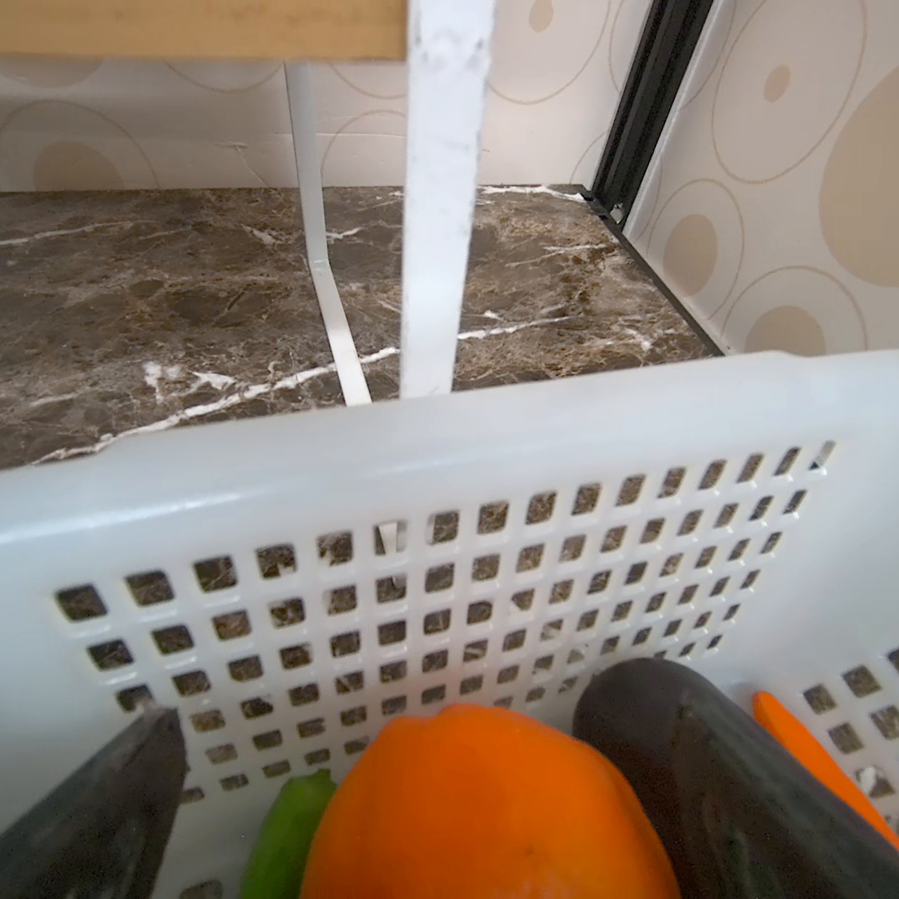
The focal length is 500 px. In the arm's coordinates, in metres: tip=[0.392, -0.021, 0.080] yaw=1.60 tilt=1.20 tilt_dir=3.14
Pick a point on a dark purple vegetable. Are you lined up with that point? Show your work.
Dark purple vegetable: at (720, 778)
Where the gripper would land, going straight down: (402, 802)
Gap right in the image ≈ 0.045 m
Gap up in the image ≈ -0.010 m, after correcting for the viewing angle (in raw pixels, the point is above the landing spot)
Image right, in the arm's axes = (cos(yaw), sin(yaw)) = (cos(1.60), sin(1.60)) = (-0.029, 1.000)
Image up, in the arm's axes = (-sin(yaw), cos(yaw)) = (-1.000, -0.029)
Move = gap right * image right + gap up * image up = 0.045 * (-0.029, 1.000) + (-0.010) * (-1.000, -0.029) = (0.009, 0.045) m
Goal = tip + move = (0.392, -0.021) + (0.009, 0.045) = (0.401, 0.024) m
Distance to move = sqrt(0.009^2 + 0.045^2) = 0.046 m
Lined up (within 0.02 m)? 0.046 >= 0.02, so no
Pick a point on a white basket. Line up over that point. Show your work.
White basket: at (409, 482)
Where the gripper would land, going straight down: (402, 802)
Gap right in the image ≈ -0.005 m
Gap up in the image ≈ 0.028 m
Image right, in the arm's axes = (cos(yaw), sin(yaw)) = (cos(1.60), sin(1.60)) = (-0.029, 1.000)
Image up, in the arm's axes = (-sin(yaw), cos(yaw)) = (-1.000, -0.029)
Move = gap right * image right + gap up * image up = -0.005 * (-0.029, 1.000) + 0.028 * (-1.000, -0.029) = (-0.028, -0.006) m
Goal = tip + move = (0.392, -0.021) + (-0.028, -0.006) = (0.364, -0.027) m
Distance to move = sqrt((-0.028)^2 + (-0.006)^2) = 0.029 m
Lined up to begin with (within 0.02 m)? 0.029 >= 0.02, so no
